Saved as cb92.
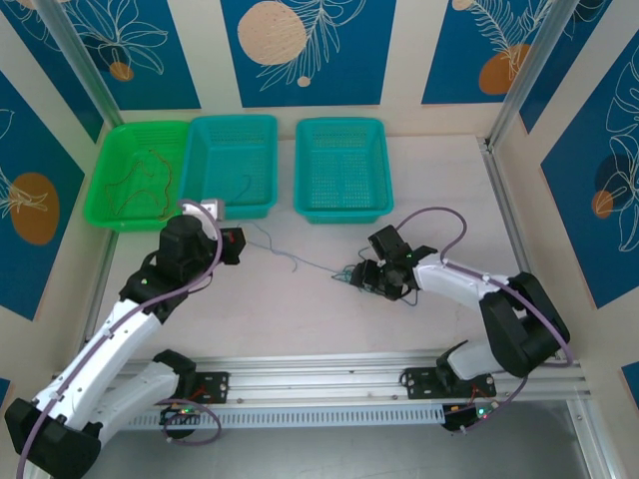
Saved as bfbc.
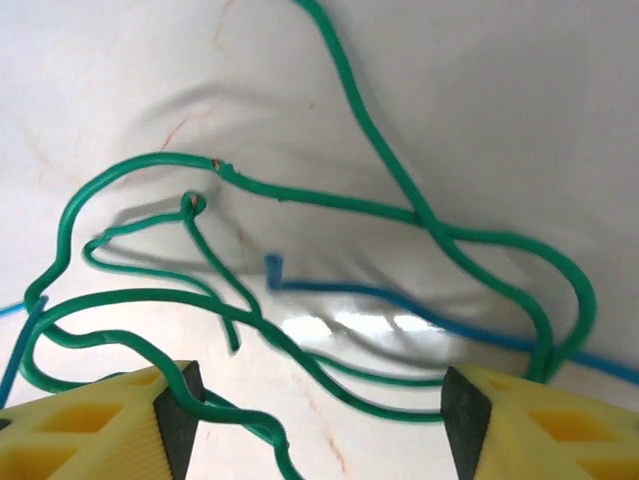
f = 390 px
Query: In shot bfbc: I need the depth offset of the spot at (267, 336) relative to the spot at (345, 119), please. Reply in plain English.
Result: The camera's distance to the spot at (267, 336) is greater than its distance to the spot at (345, 119) by 2.5 centimeters.
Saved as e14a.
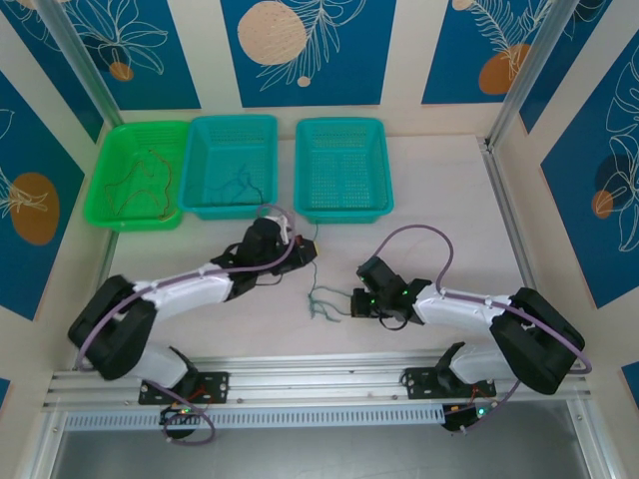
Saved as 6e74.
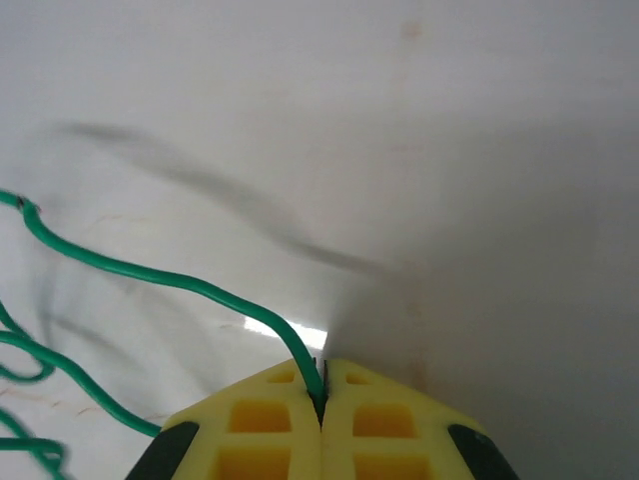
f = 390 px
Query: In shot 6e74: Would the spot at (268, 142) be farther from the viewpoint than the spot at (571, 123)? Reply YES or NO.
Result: YES
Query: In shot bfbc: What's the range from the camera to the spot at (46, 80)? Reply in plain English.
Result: Measured from the camera, the spot at (46, 80) is 12.3 centimeters away.
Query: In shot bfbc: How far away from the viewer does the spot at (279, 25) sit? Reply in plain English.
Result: Looking through the camera, the spot at (279, 25) is about 9.0 centimeters away.
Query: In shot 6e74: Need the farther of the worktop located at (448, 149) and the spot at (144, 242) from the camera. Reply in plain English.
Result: Of the worktop located at (448, 149) and the spot at (144, 242), the one sitting further away is the spot at (144, 242).
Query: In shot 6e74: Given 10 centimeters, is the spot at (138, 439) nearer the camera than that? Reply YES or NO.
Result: NO
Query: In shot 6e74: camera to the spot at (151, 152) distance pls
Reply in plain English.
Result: The distance between the lens and the spot at (151, 152) is 11.0 centimeters.
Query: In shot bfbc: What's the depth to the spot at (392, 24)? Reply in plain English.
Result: Looking through the camera, the spot at (392, 24) is about 8.1 centimeters away.
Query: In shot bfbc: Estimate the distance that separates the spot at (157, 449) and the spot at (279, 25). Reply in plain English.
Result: The vector from the spot at (157, 449) to the spot at (279, 25) has a length of 9.2 centimeters.
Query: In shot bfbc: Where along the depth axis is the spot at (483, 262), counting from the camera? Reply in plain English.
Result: Judging by eye, the spot at (483, 262) is 8.9 centimeters from the camera.
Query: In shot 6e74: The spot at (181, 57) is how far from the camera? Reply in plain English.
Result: The camera sees the spot at (181, 57) at a depth of 10.2 centimeters.
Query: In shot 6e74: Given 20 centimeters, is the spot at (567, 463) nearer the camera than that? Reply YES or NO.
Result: YES
